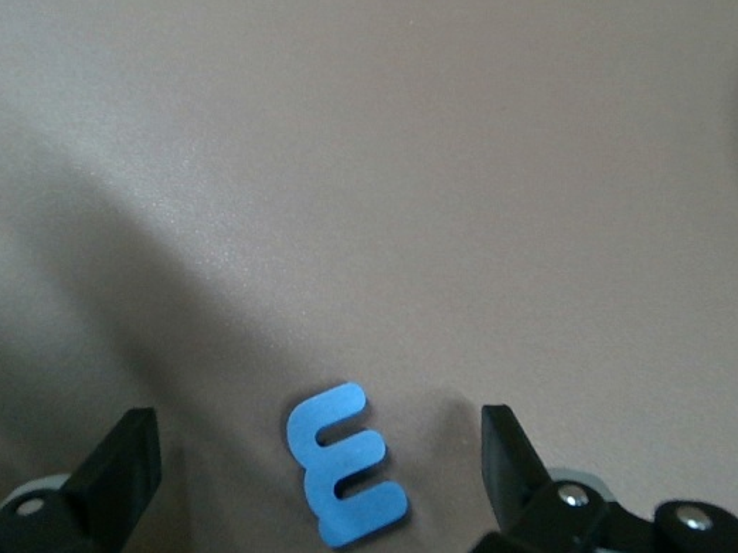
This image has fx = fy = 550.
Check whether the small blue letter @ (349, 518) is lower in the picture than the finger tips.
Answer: yes
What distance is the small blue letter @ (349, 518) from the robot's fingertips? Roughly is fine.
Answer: roughly 3 centimeters
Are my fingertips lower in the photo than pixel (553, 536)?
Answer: no
